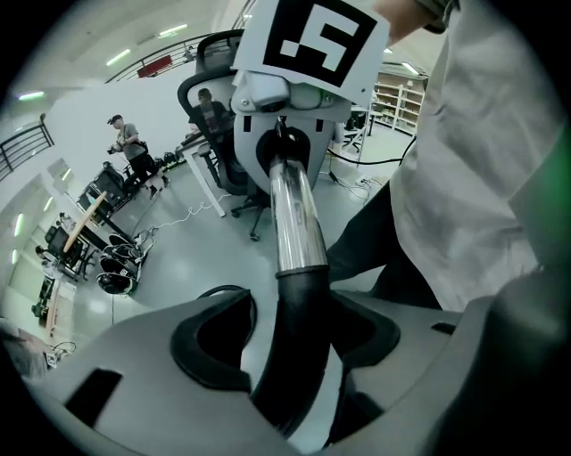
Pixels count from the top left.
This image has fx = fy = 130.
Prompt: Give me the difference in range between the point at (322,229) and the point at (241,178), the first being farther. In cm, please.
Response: 38.9 centimetres

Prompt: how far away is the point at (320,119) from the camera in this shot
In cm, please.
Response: 10.6 centimetres

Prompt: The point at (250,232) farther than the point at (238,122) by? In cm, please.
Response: 97.3 centimetres

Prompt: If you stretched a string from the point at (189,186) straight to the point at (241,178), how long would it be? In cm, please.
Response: 184.0 centimetres

